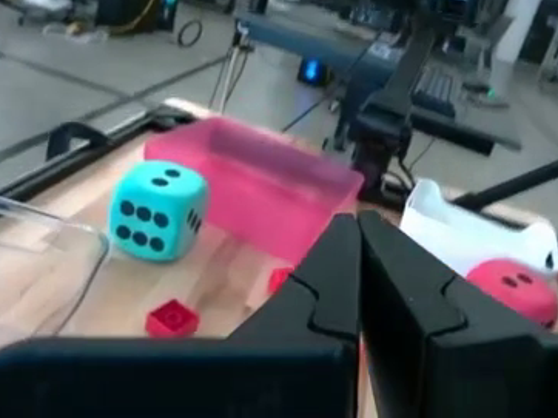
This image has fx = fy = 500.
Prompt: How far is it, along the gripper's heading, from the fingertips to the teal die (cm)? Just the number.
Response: 34.9

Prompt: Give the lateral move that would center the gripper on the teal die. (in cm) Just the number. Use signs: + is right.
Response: -16.4

